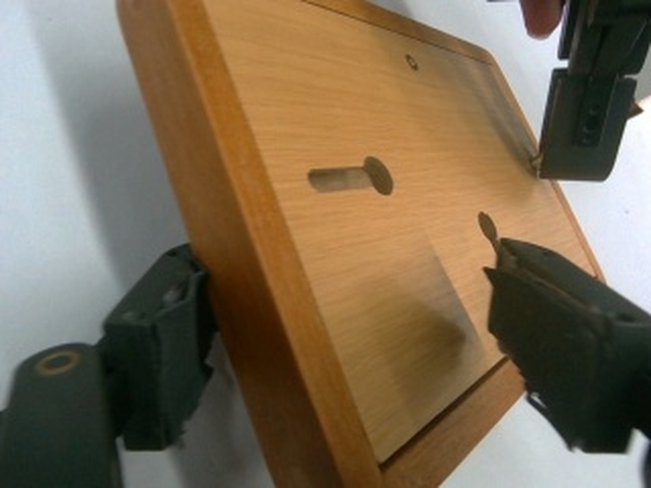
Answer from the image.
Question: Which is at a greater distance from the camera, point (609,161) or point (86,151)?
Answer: Point (609,161), I'd say.

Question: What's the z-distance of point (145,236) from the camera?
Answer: Point (145,236) sits about 10.9 centimetres away.

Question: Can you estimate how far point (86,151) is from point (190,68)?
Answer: About 5.2 centimetres, straight-line.

